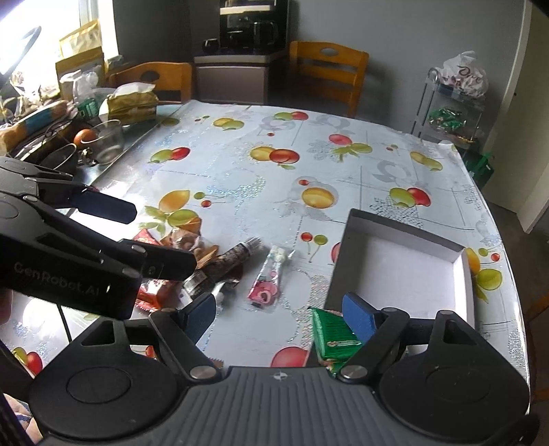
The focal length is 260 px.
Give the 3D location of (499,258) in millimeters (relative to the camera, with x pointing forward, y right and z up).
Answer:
(317, 374, -38)

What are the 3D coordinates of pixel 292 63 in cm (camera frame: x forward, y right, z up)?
(119.2, 6.5, 96.3)

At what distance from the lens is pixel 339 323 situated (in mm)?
222

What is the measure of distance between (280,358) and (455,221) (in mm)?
397

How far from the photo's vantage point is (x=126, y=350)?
58 mm

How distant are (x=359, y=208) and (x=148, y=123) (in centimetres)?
62.7

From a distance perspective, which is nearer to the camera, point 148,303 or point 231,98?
point 148,303

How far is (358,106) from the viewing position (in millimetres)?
1357

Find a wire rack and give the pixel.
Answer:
(450, 114)

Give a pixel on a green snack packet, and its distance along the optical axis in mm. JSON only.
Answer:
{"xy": [331, 331], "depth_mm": 216}

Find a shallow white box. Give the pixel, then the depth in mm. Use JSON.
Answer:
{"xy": [405, 270], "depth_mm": 330}

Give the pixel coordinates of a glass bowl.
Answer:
(108, 139)

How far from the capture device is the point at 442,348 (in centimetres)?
5.9

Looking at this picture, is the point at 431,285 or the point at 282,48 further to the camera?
the point at 282,48

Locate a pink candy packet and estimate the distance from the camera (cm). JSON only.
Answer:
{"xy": [267, 285], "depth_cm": 31.2}

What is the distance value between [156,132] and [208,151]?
19.8 cm

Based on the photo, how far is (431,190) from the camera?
0.46 m

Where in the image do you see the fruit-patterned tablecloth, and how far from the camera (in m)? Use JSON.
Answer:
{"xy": [274, 178], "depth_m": 0.459}

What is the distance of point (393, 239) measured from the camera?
35.5 centimetres

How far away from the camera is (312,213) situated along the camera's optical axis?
40.2cm

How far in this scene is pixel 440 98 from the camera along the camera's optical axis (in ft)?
3.50

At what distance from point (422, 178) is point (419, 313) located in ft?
1.09

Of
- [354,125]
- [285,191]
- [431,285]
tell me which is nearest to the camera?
[431,285]
